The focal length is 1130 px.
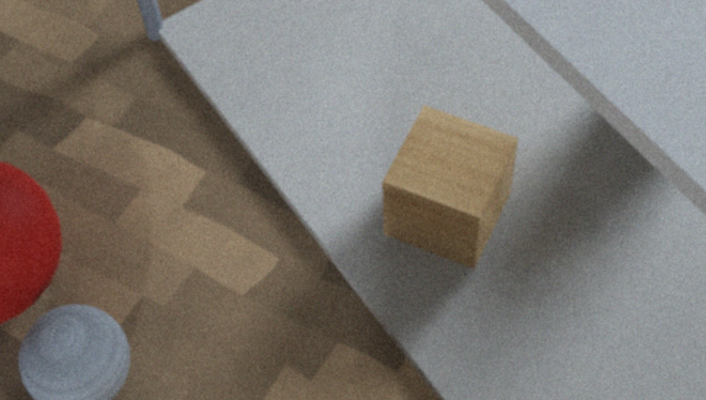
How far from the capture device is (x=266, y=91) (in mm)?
527

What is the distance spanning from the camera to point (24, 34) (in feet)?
1.84

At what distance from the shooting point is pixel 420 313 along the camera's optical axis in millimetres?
463

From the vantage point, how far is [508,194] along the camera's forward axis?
0.49 meters

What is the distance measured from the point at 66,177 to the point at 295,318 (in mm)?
130

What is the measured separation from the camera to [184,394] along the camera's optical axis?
45.4cm

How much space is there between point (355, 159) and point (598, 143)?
108 millimetres

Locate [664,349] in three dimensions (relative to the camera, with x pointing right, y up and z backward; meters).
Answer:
(0.122, -0.059, -0.451)

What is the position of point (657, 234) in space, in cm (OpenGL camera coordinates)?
(12.7, -1.4, -47.8)

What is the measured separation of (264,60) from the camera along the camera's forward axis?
1.762 feet

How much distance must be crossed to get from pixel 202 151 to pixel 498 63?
145mm

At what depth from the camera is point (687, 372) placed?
17.52 inches

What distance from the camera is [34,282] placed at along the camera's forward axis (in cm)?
44.5
